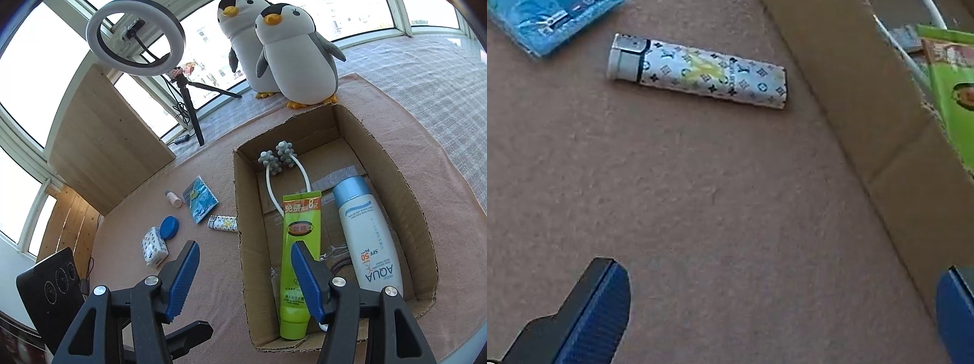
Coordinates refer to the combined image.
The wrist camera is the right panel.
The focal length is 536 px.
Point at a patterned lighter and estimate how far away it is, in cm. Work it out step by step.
Location: (699, 74)
Endpoints: (608, 55), (788, 91)
Size in pixels = sqrt((788 - 608)**2 + (91 - 55)**2) = 184 px
True size ~ 8.2 cm
Distance from the camera = focal length * true size / size in pixels = 536 * 8.2 / 184 = 23.9 cm
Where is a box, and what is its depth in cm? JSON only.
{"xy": [832, 18], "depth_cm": 23.6}
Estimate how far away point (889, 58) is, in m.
0.21
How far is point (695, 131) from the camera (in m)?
0.23
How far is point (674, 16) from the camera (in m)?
0.26
